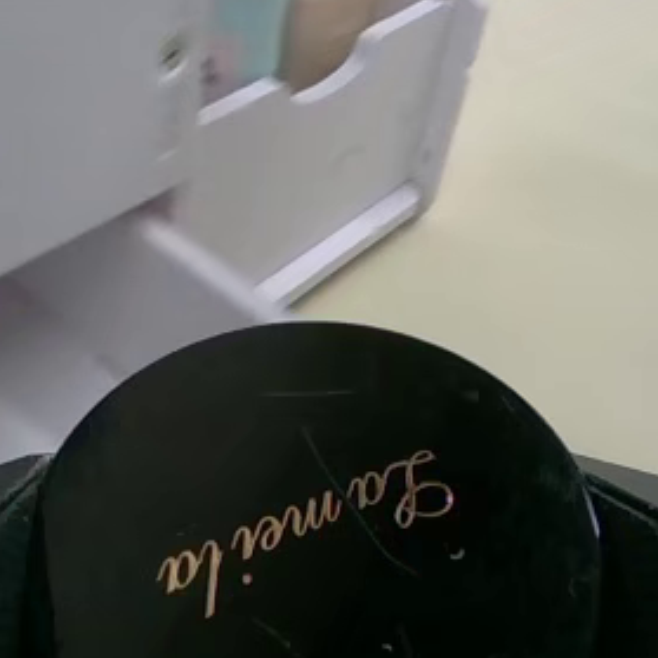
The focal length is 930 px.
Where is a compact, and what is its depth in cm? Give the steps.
Position in the image: (317, 590)
Endpoints: (34, 612), (597, 612)
Size in pixels = 597 - 34 = 563 px
True size ≈ 4.6 cm
Depth = focal length × true size / size in pixels = 930 × 4.6 / 563 = 7.6 cm
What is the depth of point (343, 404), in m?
0.086
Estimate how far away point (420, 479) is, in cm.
8.0
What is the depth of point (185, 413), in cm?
8.8
